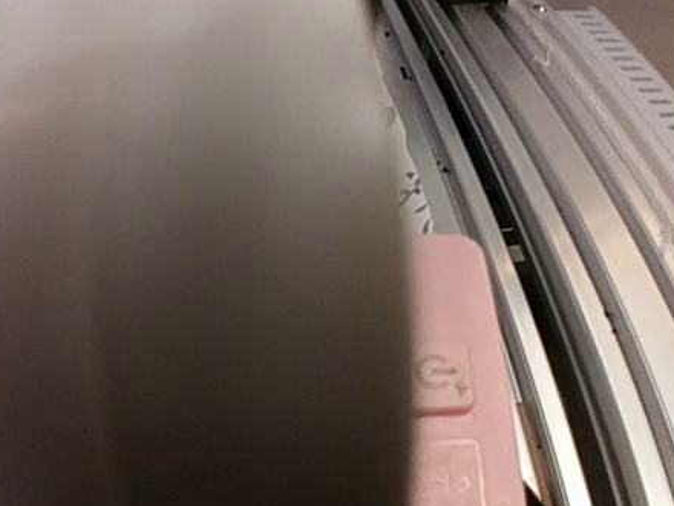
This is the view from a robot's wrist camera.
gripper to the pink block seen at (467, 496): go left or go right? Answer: Right
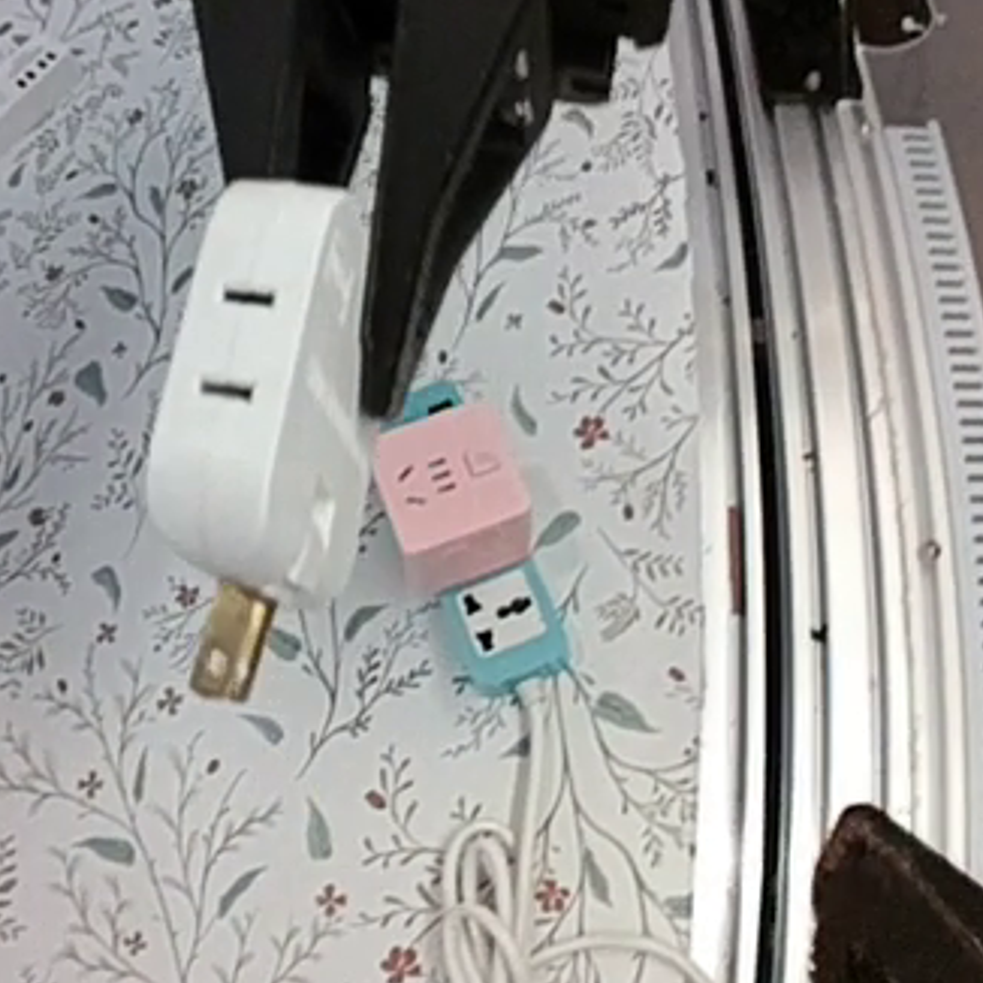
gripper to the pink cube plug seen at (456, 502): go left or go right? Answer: Right
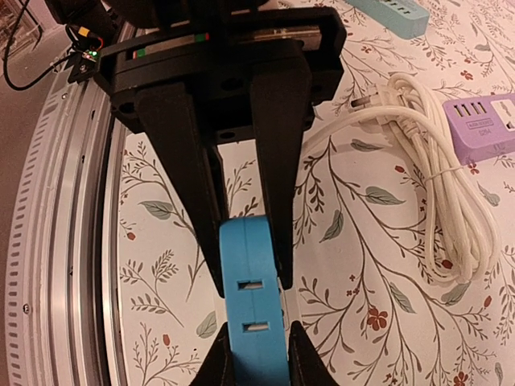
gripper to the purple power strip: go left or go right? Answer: Right
